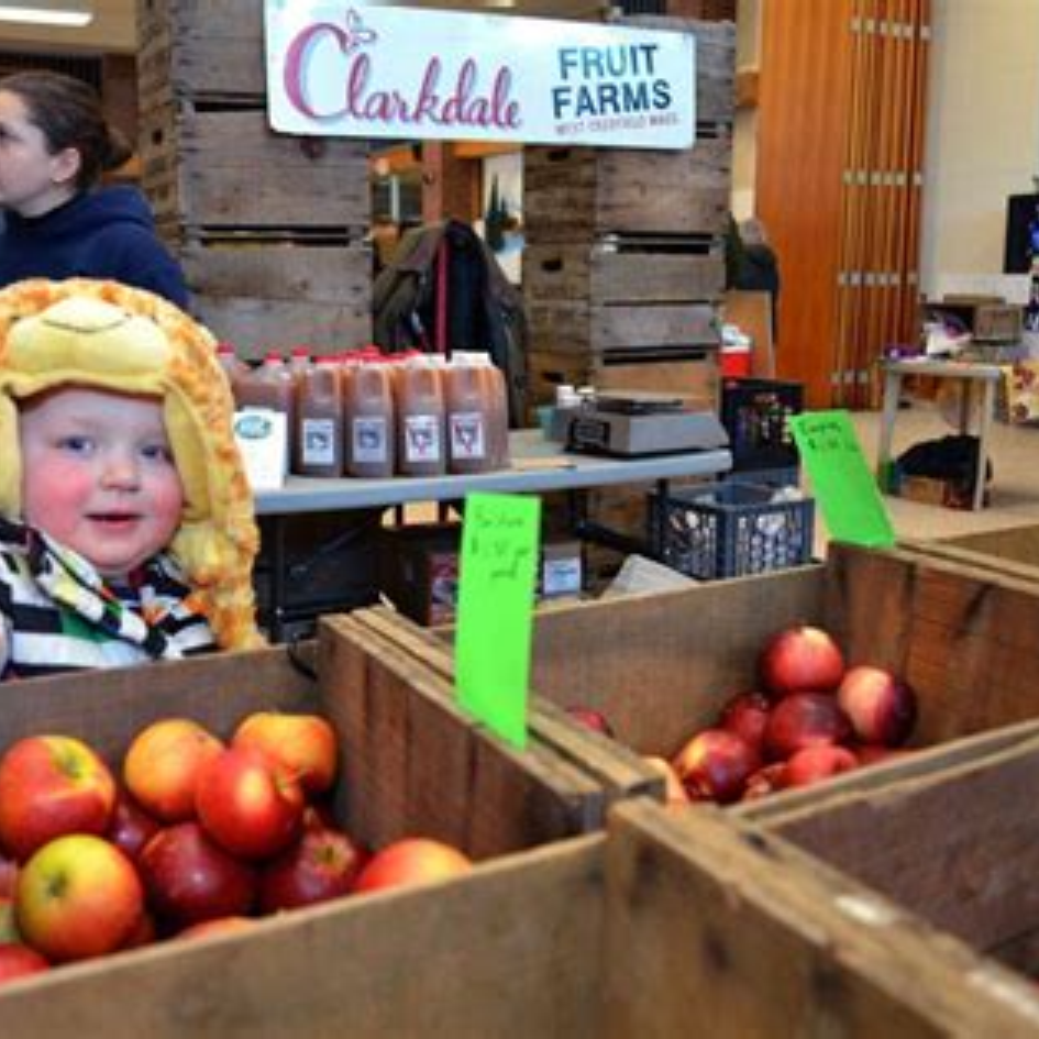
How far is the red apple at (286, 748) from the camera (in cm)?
116.8
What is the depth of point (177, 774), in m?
1.122
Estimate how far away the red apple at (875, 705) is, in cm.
137.9
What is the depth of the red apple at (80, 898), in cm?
96.6
